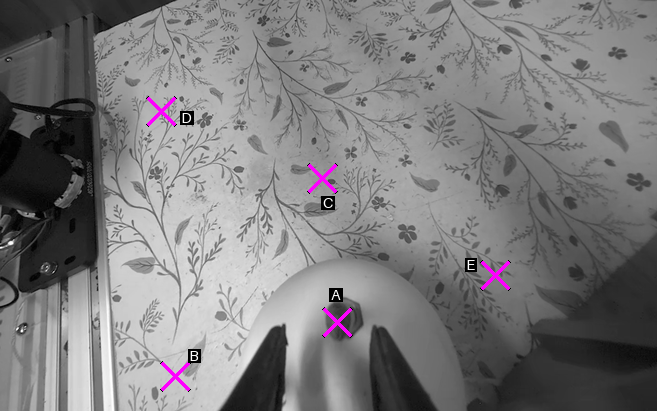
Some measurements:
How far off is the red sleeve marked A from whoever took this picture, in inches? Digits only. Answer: 4.1
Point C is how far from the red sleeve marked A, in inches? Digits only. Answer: 6.8
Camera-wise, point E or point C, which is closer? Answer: point E
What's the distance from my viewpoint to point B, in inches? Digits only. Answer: 8.7
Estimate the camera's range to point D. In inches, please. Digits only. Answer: 12.7
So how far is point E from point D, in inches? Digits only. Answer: 15.4
